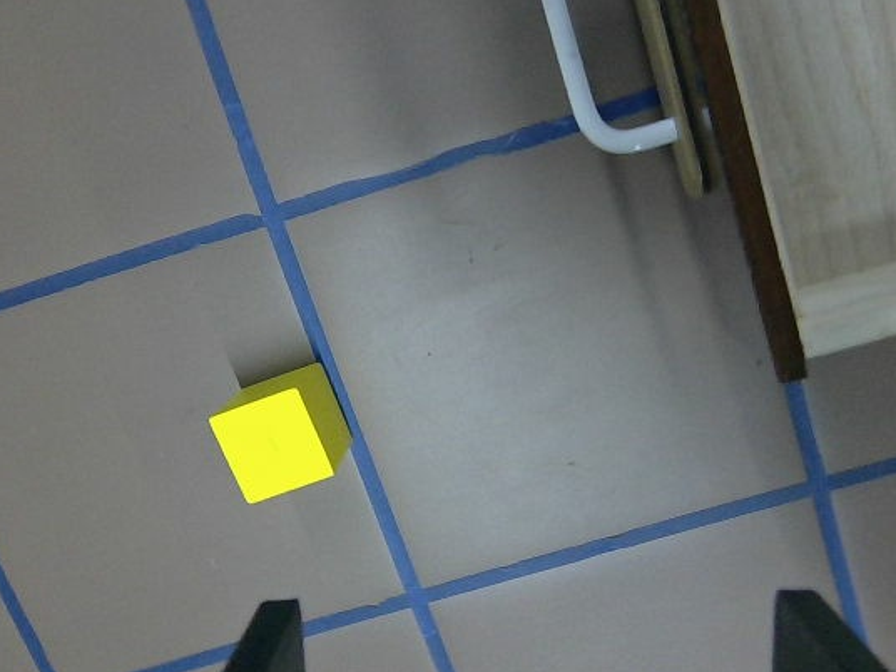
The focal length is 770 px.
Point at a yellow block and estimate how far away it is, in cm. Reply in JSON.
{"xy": [281, 433], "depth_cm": 38.9}
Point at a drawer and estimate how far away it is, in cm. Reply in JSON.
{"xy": [870, 112], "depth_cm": 38.3}
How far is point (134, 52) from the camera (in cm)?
38.7
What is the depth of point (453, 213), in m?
0.407
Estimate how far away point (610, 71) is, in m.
0.388
